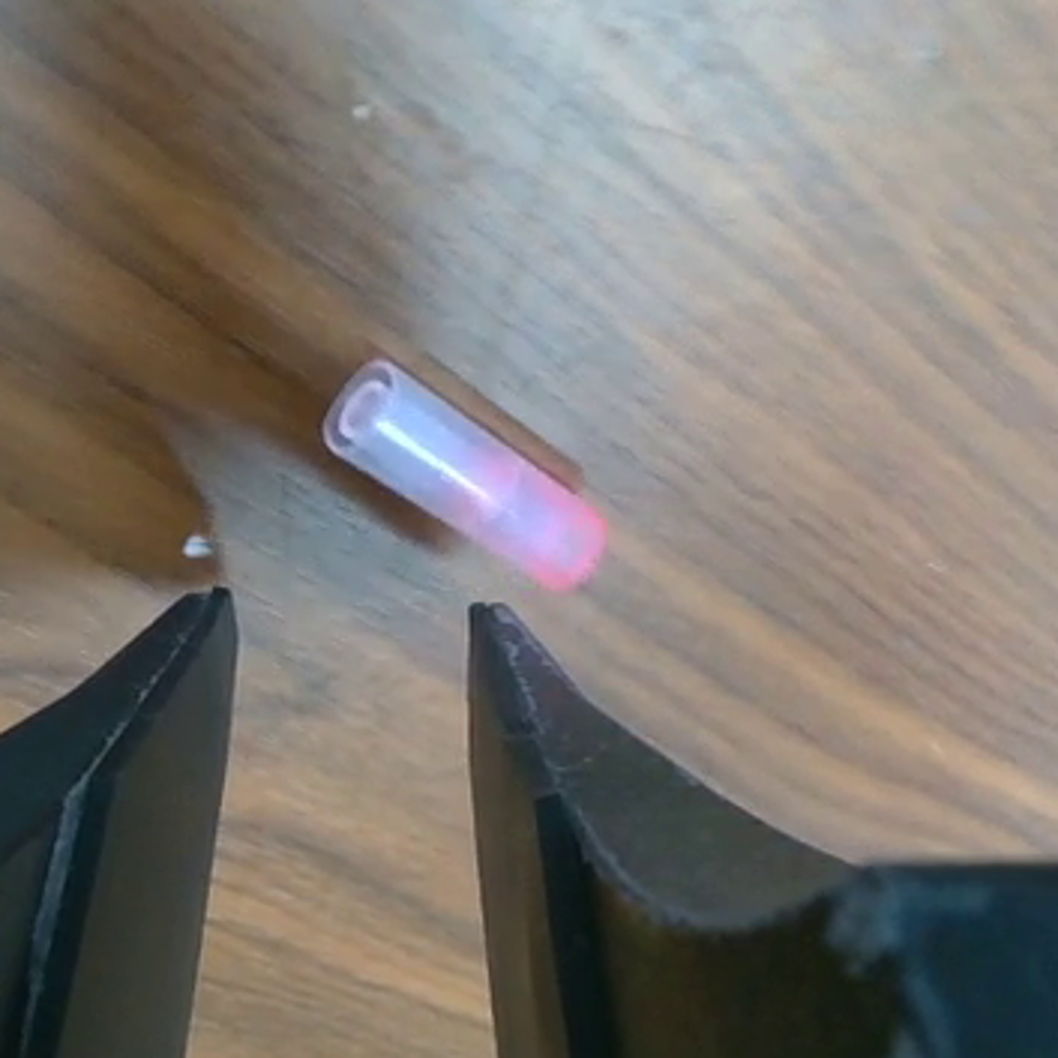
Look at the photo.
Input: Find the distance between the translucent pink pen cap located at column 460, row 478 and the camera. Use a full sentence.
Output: The estimated depth of the translucent pink pen cap located at column 460, row 478 from the camera is 5.8 in.
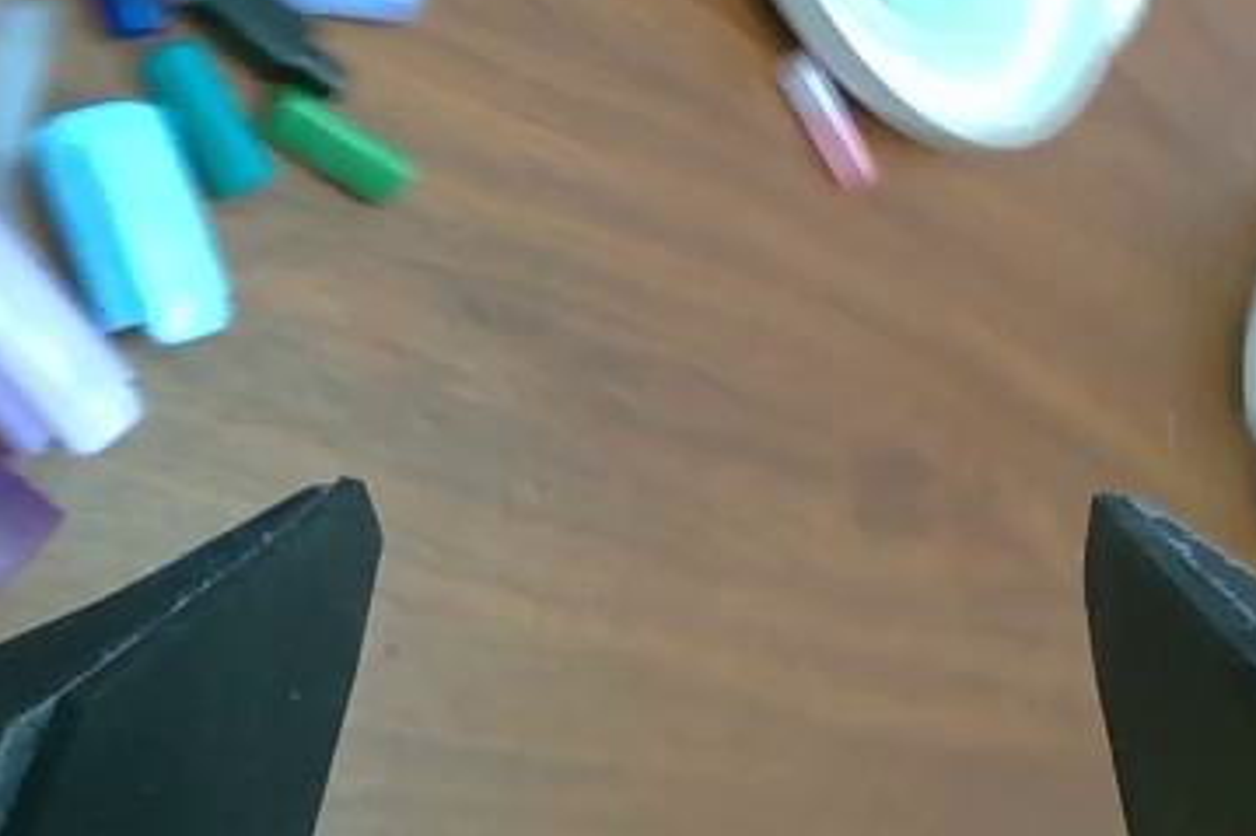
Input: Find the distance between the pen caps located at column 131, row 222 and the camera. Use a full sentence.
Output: The estimated depth of the pen caps located at column 131, row 222 from the camera is 9.5 in.
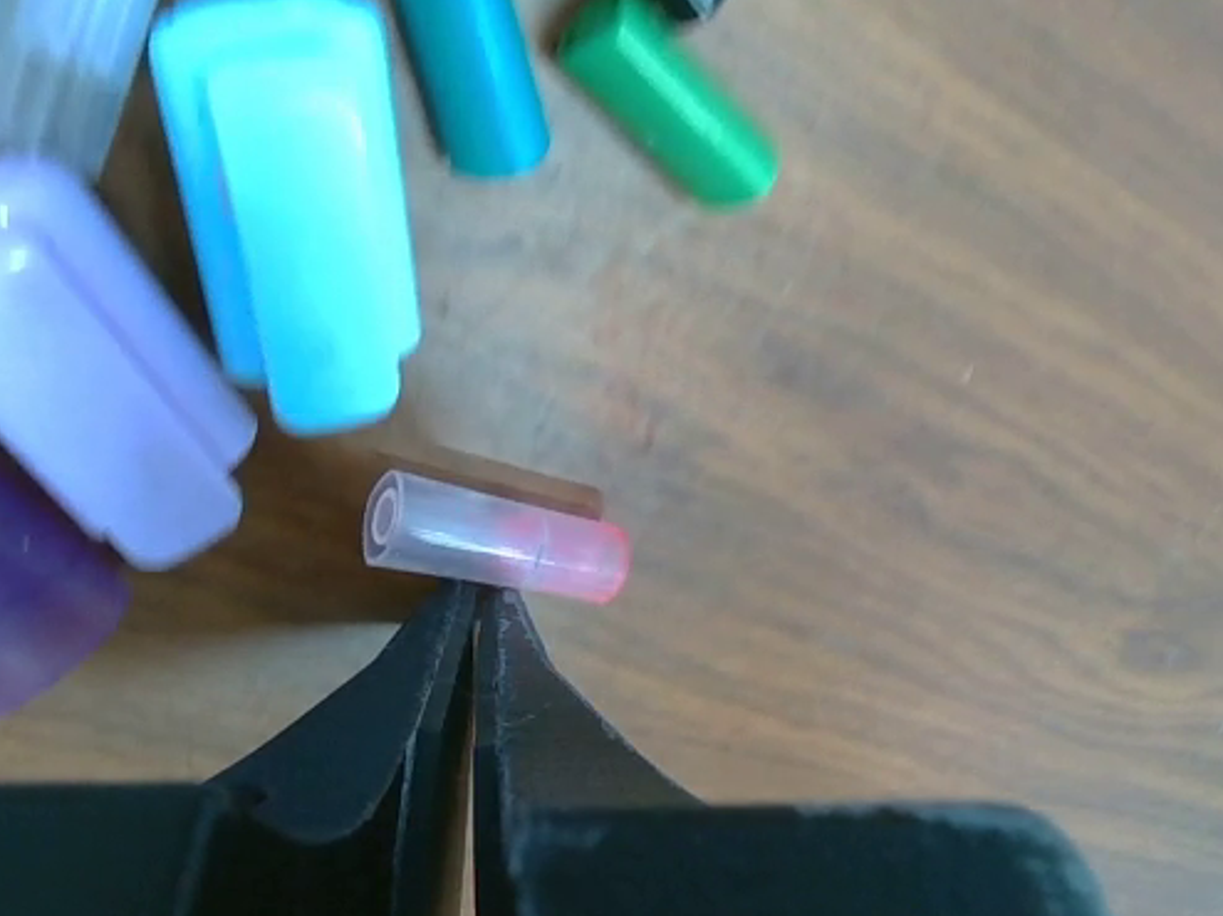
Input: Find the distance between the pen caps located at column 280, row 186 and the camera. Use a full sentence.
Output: The estimated depth of the pen caps located at column 280, row 186 from the camera is 3.8 in.
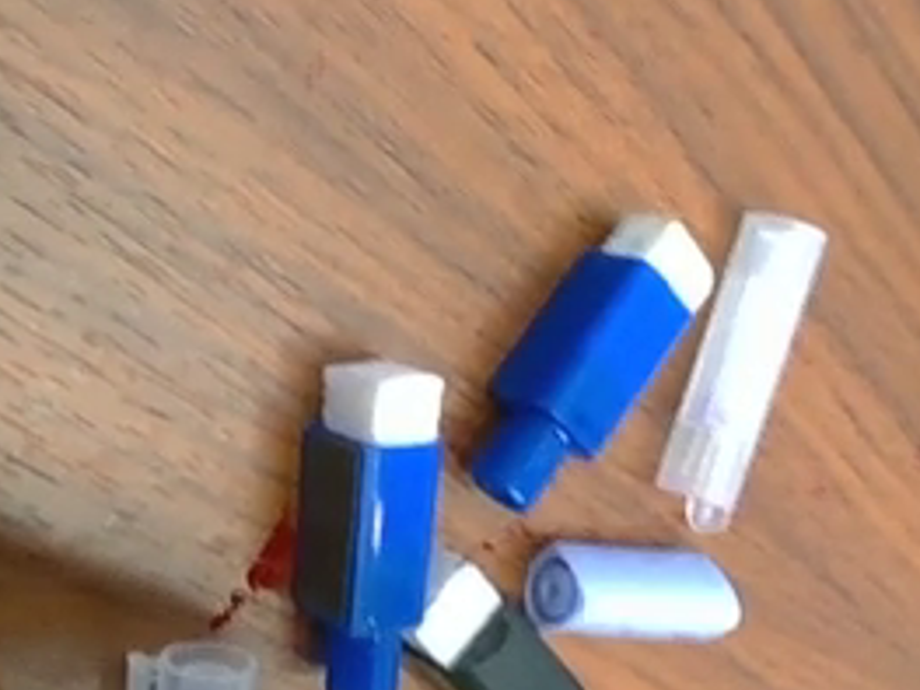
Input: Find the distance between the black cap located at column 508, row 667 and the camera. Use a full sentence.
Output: The estimated depth of the black cap located at column 508, row 667 from the camera is 6.8 in.
